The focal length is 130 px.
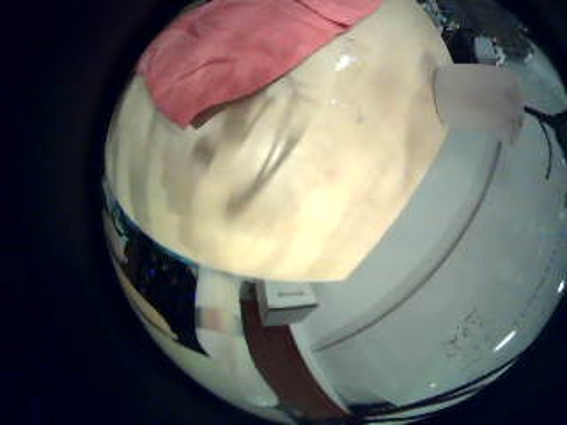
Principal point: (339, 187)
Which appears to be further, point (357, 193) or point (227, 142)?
point (357, 193)

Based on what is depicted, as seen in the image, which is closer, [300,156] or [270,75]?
[270,75]

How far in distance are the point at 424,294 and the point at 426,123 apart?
2.536ft

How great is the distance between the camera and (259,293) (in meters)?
0.77

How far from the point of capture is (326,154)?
0.18m

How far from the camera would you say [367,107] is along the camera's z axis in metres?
0.18

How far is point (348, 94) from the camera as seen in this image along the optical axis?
15.6cm

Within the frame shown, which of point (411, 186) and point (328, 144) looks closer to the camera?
point (328, 144)

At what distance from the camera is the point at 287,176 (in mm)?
167

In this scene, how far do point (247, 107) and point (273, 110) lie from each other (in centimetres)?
3.1

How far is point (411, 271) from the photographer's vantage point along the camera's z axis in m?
0.59

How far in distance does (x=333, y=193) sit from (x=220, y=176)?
163 millimetres

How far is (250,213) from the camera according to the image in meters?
0.16

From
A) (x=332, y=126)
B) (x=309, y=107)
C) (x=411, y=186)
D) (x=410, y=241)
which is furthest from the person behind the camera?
(x=410, y=241)

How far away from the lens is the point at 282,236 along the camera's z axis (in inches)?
7.91

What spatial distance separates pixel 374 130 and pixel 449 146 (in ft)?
2.63

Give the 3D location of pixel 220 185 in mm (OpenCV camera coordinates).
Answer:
(-148, -3, 129)

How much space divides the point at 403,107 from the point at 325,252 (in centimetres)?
32.6

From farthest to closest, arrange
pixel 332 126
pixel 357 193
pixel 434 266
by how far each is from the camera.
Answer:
pixel 434 266 > pixel 357 193 > pixel 332 126

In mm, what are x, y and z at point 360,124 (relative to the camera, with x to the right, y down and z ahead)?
(30, -92, 184)

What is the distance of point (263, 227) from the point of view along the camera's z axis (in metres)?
0.18

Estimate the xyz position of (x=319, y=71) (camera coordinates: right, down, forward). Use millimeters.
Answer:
(-25, -140, 128)

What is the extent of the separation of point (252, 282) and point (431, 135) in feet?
6.16
